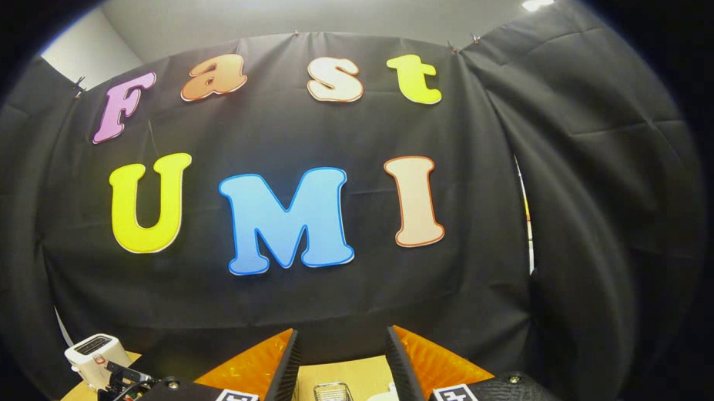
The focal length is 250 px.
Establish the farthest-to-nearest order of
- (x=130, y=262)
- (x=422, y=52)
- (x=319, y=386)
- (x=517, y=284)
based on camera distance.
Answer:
1. (x=422, y=52)
2. (x=517, y=284)
3. (x=130, y=262)
4. (x=319, y=386)

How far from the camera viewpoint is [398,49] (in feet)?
2.977

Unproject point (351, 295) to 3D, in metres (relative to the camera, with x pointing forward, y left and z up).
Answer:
(0.654, 0.012, -0.304)

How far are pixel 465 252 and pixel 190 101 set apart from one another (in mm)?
1110

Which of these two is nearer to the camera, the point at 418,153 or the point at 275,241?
the point at 275,241

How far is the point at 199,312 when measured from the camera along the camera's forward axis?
0.523 metres

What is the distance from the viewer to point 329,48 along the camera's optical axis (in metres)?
0.825

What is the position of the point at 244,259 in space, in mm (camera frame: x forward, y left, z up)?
(597, 303, -177)

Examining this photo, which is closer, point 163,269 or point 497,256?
point 163,269

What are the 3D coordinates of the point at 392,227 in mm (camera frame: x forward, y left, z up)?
(730, -107, -90)

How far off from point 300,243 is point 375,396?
49.8 cm

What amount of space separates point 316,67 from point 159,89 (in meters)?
0.613

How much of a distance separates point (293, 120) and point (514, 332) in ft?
3.704

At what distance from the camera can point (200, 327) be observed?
0.512 meters

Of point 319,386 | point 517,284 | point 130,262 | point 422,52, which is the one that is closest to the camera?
point 319,386

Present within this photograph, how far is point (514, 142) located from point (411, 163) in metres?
0.453

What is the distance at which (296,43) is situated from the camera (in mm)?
796

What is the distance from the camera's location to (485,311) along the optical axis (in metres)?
0.701

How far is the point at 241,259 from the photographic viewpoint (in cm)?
59.5

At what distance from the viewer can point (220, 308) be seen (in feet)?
1.793

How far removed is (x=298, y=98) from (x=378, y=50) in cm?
48.3

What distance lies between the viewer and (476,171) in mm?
821

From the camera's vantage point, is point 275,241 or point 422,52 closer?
point 275,241
